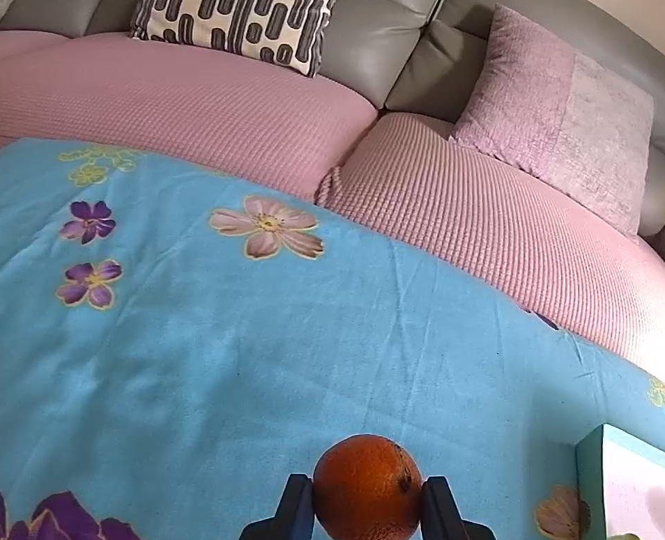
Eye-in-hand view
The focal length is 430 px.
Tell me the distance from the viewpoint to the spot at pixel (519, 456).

23.3 cm.

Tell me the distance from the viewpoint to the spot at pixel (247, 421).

20.0 cm.

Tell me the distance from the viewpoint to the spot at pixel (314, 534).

16.4 cm.

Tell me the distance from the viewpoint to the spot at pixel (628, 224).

66.2 cm.

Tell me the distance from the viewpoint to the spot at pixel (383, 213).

44.1 cm.

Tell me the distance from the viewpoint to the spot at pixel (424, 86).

83.0 cm.

